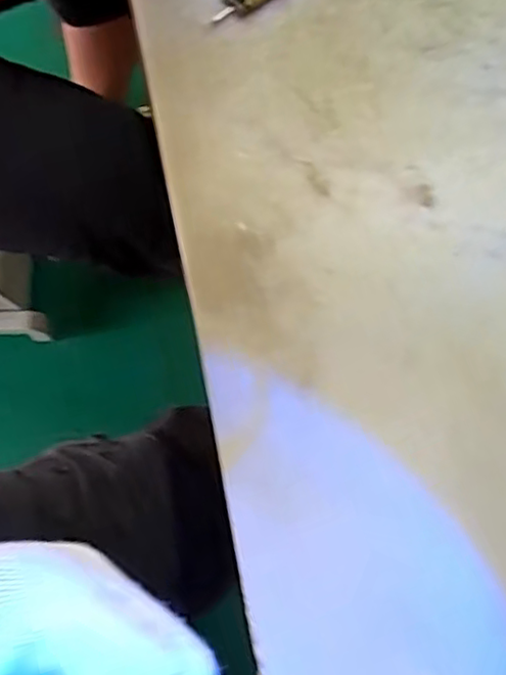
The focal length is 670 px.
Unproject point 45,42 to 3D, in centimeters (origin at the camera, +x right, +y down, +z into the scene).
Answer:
(-26.7, -38.0, 86.3)

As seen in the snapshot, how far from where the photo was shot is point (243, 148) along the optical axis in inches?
16.98

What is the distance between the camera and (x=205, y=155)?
43.4cm

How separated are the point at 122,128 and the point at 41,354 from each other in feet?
2.42

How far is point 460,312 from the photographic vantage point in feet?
1.32

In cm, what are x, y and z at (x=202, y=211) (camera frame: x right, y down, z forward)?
(-3.1, -7.9, 41.8)

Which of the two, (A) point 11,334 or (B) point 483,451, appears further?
(A) point 11,334

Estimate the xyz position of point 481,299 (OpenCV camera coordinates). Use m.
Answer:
(0.138, -0.023, 0.403)

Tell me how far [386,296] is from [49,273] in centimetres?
74.7

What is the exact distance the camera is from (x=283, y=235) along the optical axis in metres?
0.41

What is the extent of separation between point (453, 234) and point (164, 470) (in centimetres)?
30.2

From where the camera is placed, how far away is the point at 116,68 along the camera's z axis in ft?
3.20

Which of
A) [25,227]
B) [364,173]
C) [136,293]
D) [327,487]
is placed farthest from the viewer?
[136,293]

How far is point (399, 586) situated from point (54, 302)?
84.2 centimetres

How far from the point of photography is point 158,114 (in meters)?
0.44

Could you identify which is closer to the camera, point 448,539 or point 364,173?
point 448,539

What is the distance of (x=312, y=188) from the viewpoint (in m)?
0.42

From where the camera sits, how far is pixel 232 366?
39.5cm

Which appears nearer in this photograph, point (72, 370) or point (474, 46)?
point (474, 46)

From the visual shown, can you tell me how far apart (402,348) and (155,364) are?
825 mm

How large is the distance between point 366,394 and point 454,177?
154 millimetres

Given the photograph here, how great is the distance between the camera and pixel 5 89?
0.50 metres

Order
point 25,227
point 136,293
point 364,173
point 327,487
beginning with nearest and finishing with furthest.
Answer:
point 327,487 < point 364,173 < point 25,227 < point 136,293
